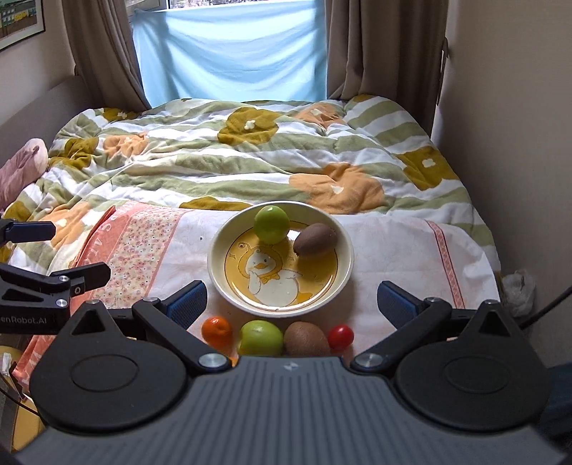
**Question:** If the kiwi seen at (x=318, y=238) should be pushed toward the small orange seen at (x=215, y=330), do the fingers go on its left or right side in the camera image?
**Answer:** right

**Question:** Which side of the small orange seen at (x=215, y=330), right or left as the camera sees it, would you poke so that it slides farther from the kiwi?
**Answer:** right

